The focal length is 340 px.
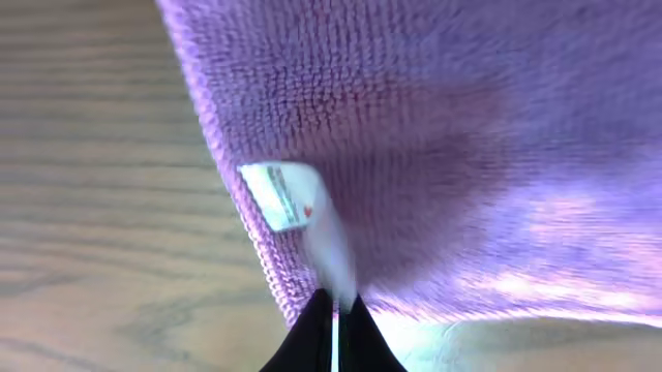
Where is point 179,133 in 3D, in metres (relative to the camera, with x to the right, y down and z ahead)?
(-0.039, -0.013, 0.084)

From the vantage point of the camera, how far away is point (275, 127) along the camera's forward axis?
0.077 m

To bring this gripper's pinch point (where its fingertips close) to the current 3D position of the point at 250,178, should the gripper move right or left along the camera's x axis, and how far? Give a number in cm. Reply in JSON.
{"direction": "left", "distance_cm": 2.0}

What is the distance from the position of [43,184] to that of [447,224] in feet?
0.387

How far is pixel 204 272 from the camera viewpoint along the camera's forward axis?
0.111m

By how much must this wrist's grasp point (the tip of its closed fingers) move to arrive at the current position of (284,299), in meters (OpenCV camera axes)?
(-0.015, 0.002, 0.012)

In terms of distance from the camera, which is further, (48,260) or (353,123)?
(48,260)

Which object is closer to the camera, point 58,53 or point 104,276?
point 58,53

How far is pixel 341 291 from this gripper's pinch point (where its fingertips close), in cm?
0.6

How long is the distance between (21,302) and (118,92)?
0.397ft

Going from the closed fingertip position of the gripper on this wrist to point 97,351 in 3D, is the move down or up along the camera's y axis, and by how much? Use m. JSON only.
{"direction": "down", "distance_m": 0.042}

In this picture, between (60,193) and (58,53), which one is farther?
(60,193)

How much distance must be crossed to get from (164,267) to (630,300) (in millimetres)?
138

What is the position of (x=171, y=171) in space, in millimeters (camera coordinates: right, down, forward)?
(-44, -4, 91)

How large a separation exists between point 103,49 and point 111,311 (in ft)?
0.347

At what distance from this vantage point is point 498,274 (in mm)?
89

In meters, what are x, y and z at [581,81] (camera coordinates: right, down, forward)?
(0.046, -0.020, 0.062)

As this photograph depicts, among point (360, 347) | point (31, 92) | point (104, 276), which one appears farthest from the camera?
point (104, 276)

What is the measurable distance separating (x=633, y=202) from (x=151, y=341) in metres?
0.170

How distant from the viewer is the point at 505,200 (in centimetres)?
7.9

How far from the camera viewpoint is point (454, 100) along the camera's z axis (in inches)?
2.67

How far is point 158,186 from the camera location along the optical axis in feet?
0.309

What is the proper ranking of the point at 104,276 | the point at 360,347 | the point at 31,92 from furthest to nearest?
the point at 104,276, the point at 31,92, the point at 360,347

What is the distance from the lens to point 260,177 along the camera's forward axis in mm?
85

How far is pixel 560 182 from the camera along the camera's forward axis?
0.244 ft

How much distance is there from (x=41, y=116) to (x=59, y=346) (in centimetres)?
12.6

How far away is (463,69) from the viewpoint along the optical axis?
6.4 centimetres
